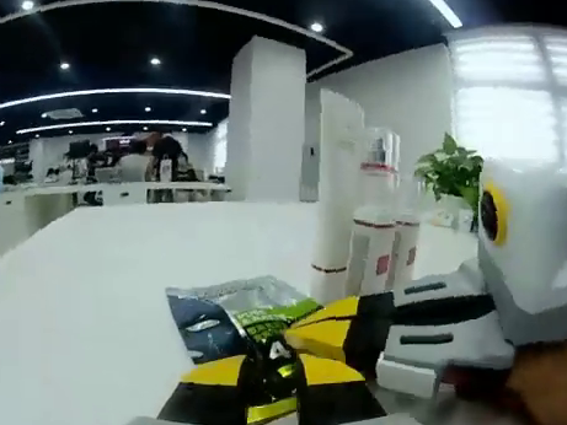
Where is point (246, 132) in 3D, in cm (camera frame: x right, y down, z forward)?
(-36.8, -83.1, 256.7)

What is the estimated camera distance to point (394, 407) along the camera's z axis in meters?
0.101

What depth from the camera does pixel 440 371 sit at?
3.09 inches

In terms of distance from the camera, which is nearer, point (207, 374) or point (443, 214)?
point (207, 374)

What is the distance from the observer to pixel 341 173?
20.9 centimetres

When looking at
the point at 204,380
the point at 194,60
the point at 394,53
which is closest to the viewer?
the point at 204,380

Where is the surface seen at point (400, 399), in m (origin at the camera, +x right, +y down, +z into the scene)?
(0.068, 0.101, 0.106)

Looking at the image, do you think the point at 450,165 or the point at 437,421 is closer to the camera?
the point at 437,421

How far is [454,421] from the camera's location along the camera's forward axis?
81 millimetres

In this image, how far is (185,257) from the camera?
1.020ft

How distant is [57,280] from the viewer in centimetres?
18.5

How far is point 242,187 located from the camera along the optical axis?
2646 millimetres

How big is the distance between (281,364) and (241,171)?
2627 mm

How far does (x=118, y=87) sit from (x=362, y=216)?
475.3 centimetres

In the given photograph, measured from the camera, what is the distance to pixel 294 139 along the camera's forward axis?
2.757 m

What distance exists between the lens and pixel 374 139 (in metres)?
0.227

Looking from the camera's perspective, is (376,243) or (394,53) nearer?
(376,243)

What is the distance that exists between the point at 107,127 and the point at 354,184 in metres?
5.532

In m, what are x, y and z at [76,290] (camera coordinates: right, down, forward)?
(-0.192, 0.068, 0.177)

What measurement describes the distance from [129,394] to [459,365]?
155 mm

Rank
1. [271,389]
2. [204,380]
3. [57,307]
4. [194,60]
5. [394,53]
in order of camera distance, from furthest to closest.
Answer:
[194,60] > [394,53] > [57,307] > [271,389] > [204,380]

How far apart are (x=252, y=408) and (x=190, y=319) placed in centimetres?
9.3
